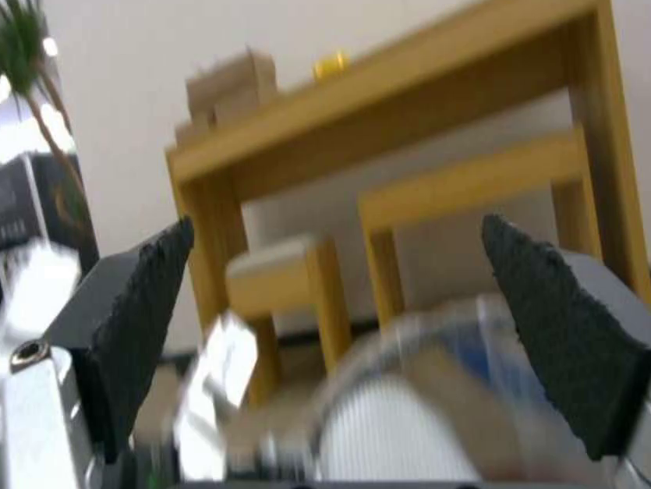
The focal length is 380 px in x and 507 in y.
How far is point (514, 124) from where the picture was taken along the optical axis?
1.438 m

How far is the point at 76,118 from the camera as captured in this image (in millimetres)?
2090

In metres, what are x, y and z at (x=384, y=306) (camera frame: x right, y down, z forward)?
(0.183, 0.145, 1.194)

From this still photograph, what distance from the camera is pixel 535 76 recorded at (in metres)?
1.245

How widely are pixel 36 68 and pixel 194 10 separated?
127.9cm

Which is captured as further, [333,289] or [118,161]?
[118,161]

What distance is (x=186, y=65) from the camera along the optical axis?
1821 millimetres

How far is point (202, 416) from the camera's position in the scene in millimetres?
204

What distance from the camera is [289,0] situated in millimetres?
1623

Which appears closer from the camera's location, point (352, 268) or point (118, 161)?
point (352, 268)

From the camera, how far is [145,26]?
1.872 metres

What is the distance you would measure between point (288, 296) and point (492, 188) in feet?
2.156

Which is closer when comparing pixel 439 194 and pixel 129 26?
pixel 439 194

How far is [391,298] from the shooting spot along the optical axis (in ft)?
4.312

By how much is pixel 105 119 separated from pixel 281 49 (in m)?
1.089

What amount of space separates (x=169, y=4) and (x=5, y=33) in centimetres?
127.6

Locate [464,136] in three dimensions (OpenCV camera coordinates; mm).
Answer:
(535, -312, 1489)

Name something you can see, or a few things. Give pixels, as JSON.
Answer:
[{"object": "slipper", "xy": [391, 429]}]
